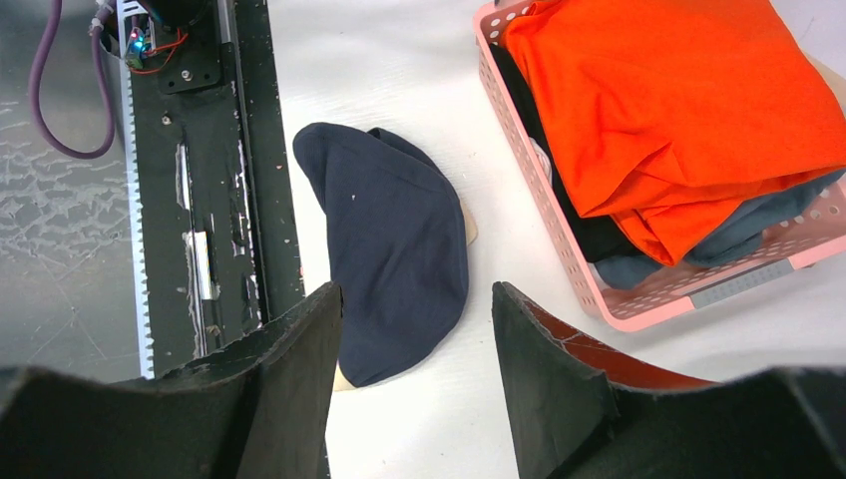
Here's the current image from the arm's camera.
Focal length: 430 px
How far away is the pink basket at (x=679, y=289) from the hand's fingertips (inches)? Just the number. 11.4
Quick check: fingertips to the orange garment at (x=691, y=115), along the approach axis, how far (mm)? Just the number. 194
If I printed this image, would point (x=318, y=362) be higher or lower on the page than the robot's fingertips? lower
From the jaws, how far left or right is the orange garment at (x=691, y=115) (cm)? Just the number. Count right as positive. 20.5
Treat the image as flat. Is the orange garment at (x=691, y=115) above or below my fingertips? above
